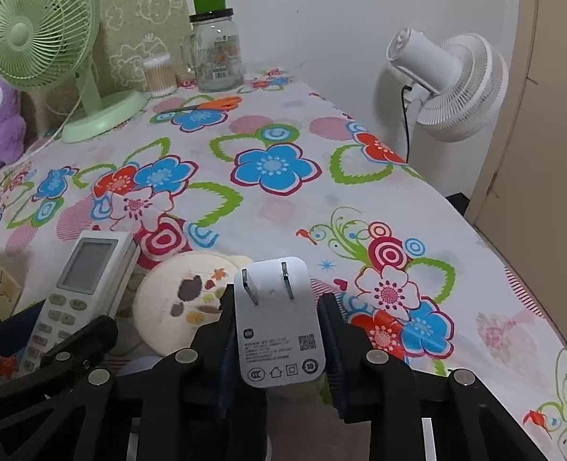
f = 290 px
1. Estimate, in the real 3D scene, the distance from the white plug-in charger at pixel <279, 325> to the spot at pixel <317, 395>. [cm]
6.4
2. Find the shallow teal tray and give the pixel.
not in the image
